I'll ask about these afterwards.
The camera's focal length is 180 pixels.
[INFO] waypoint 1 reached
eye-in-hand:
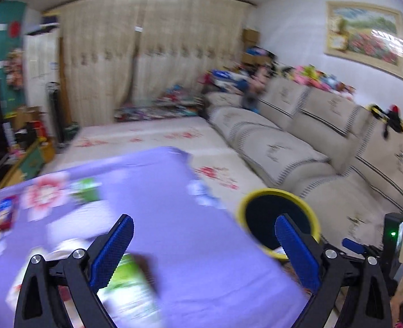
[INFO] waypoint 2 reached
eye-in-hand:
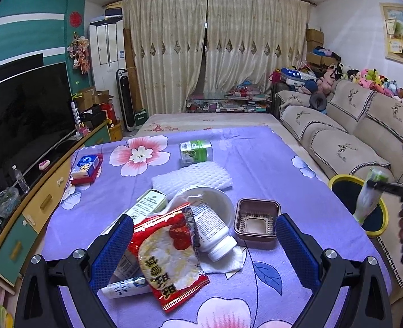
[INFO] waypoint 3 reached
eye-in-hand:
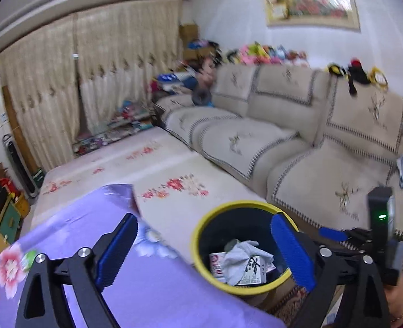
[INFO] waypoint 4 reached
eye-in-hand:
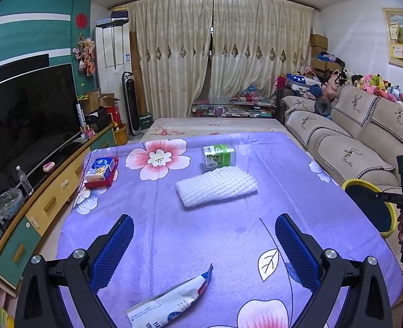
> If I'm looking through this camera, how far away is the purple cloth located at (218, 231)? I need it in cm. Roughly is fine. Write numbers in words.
twenty-six centimetres
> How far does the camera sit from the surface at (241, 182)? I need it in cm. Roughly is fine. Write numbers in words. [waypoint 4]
thirty-three centimetres
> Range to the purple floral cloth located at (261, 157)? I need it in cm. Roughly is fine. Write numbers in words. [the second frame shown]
forty-one centimetres
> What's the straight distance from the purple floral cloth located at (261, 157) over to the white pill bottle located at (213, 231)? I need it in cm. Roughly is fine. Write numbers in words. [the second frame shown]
twenty-seven centimetres
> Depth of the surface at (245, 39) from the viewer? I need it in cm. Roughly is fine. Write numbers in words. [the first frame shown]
two hundred twenty-eight centimetres
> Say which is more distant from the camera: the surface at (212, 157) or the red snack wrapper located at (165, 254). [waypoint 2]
the surface at (212, 157)
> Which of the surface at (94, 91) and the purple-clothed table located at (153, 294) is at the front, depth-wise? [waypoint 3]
the purple-clothed table located at (153, 294)
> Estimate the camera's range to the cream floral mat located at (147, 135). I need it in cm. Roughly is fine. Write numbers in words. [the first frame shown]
one hundred ninety centimetres
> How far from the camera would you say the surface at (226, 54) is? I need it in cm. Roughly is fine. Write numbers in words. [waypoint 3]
one hundred eighty-six centimetres
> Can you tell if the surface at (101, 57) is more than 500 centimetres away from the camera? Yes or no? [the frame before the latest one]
no
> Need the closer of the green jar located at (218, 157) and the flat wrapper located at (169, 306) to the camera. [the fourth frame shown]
the flat wrapper
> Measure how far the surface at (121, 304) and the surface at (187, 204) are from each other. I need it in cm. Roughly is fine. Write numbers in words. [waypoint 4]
twenty centimetres
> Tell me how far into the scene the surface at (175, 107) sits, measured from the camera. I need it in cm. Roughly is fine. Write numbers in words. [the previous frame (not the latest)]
one hundred ninety-four centimetres
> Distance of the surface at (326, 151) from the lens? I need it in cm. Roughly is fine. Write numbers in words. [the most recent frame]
one hundred eighteen centimetres
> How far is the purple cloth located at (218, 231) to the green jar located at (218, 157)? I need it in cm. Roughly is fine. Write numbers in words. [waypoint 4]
seventeen centimetres
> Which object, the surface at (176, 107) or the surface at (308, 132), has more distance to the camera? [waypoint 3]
the surface at (176, 107)
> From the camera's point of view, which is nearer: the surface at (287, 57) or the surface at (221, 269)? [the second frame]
the surface at (221, 269)
